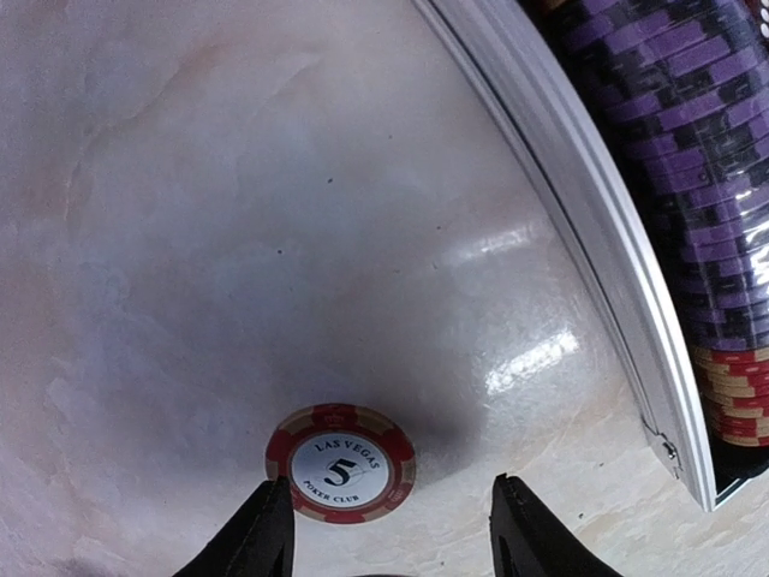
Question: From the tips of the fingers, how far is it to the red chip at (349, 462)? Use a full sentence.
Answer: The red chip at (349, 462) is located 14 mm from the end effector's fingertips.

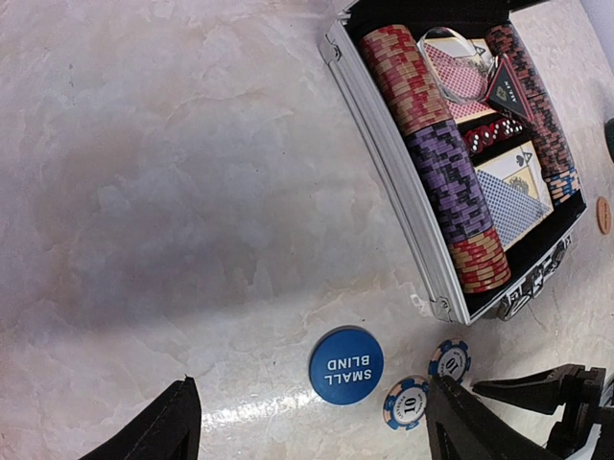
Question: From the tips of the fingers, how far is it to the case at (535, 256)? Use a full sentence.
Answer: The case is located 206 mm from the end effector's fingertips.

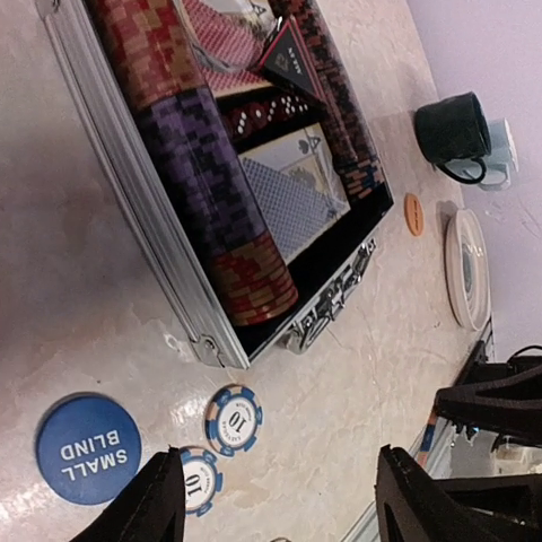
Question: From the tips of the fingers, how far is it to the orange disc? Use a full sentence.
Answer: The orange disc is located 387 mm from the end effector's fingertips.

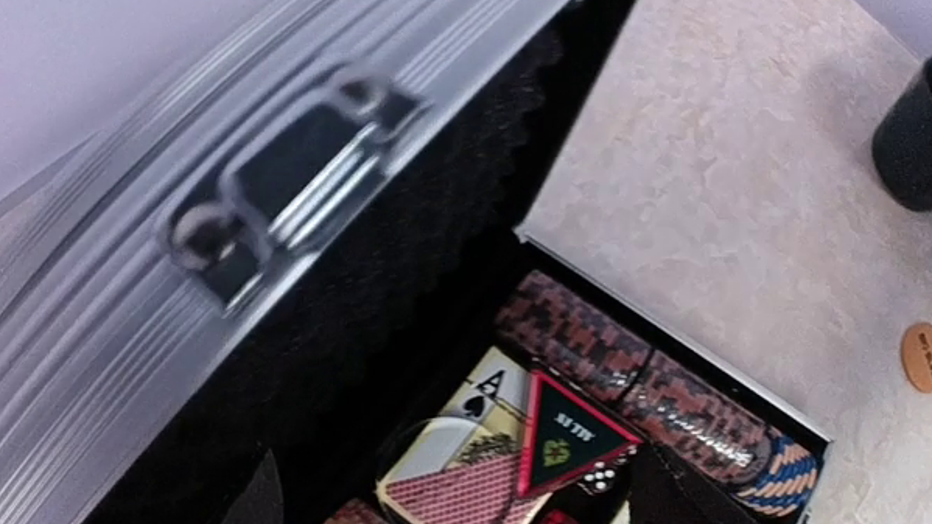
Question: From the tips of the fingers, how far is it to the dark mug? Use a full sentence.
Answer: The dark mug is located 385 mm from the end effector's fingertips.

